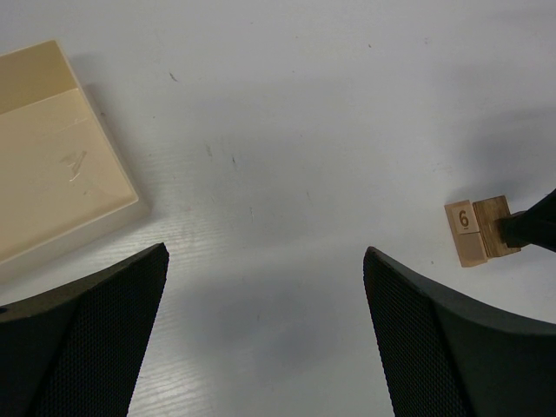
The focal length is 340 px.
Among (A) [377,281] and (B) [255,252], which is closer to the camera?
(A) [377,281]

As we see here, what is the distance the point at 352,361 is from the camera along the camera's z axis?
1.144 feet

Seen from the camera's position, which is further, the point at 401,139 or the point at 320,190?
the point at 401,139

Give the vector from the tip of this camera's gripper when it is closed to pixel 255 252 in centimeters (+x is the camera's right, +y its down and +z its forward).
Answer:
(-1.5, 2.5, 19.7)

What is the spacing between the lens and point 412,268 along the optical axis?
14.92 inches

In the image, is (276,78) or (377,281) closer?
(377,281)

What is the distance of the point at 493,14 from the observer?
18.24 inches

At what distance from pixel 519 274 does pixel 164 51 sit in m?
0.482

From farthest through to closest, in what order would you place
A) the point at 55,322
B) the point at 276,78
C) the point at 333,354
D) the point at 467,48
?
the point at 467,48 > the point at 276,78 > the point at 333,354 > the point at 55,322

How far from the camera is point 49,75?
0.973ft

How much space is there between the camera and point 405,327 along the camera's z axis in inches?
3.90

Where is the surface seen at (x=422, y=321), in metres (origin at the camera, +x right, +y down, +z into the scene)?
(0.038, 0.029, 0.088)

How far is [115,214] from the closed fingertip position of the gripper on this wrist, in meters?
0.168

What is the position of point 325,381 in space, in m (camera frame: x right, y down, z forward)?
(0.049, 0.172, 0.340)

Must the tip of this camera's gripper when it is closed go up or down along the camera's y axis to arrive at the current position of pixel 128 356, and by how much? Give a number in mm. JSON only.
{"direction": "down", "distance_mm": 31}

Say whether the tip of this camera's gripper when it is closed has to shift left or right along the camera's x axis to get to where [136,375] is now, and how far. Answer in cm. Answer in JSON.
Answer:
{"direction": "left", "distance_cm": 4.4}

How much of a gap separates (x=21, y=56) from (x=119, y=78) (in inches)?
3.53

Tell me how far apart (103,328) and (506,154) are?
0.491 m

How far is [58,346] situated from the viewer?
7.6 centimetres

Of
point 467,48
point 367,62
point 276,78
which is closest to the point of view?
point 276,78

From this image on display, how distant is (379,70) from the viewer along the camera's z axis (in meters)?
0.410

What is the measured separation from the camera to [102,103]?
337 mm

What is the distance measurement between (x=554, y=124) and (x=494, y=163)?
0.120 m

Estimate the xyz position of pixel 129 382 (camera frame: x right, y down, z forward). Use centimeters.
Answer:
(-4.9, 5.7, 11.2)

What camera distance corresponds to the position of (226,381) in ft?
1.053

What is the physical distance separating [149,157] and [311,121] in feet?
0.582

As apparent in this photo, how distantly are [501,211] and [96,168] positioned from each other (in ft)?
1.328
